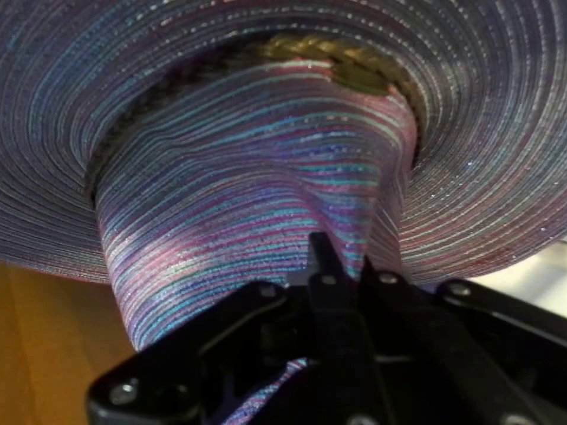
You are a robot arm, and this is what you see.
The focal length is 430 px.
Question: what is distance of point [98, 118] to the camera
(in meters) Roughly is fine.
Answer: ~0.19 meters.

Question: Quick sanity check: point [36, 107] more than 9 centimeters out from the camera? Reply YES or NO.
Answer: YES.

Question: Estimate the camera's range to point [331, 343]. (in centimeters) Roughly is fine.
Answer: ~9 centimeters.

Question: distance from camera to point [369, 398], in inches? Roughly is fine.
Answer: ~3 inches.

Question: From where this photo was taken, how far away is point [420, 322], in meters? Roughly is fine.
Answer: ~0.10 meters.

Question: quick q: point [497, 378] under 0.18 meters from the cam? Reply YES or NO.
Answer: YES.

